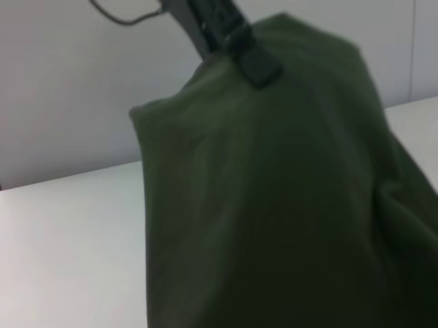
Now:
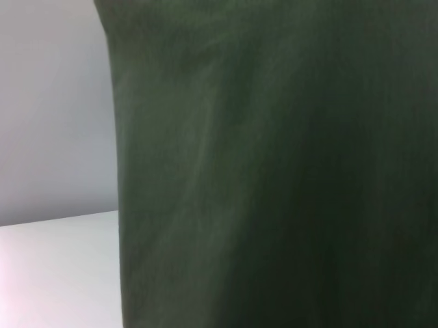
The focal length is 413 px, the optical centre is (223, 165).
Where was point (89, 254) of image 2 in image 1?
[97, 200]
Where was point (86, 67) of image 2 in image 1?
[74, 35]
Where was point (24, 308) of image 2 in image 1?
[45, 244]
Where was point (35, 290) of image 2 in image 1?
[53, 230]
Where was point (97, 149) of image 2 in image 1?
[94, 111]
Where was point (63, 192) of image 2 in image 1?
[68, 153]
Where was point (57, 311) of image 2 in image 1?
[73, 242]
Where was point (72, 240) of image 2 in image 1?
[80, 192]
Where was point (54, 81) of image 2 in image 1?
[46, 50]
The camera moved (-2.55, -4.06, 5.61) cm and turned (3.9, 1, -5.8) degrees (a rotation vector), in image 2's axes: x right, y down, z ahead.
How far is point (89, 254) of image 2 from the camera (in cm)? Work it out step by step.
Match in image 1: (97, 200)
Lens distortion: small
Without the rotation = (97, 200) rotated by (-3.9, -1, 5.8) degrees = (84, 215)
Parallax in y = 215 - 254 = -39 px
Pixels from centre = 215 - 165 = 50 px
Depth = (focal length × move down - pixels from centre × move ahead) / parallax = (413 × (-4.06) - 50 × 5.61) / (-39) = (-1676.78 - 280.5) / (-39) = -1957.28 / (-39) = 50.2 cm
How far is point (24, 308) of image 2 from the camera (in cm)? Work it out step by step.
Match in image 1: (45, 244)
Lens distortion: small
Without the rotation = (45, 244) rotated by (-3.9, -1, 5.8) degrees = (25, 255)
Parallax in y = 255 - 308 = -53 px
Pixels from centre = 255 - 165 = 90 px
Depth = (focal length × move down - pixels from centre × move ahead) / parallax = (413 × (-4.06) - 90 × 5.61) / (-53) = (-1676.78 - 504.9) / (-53) = -2181.68 / (-53) = 41.2 cm
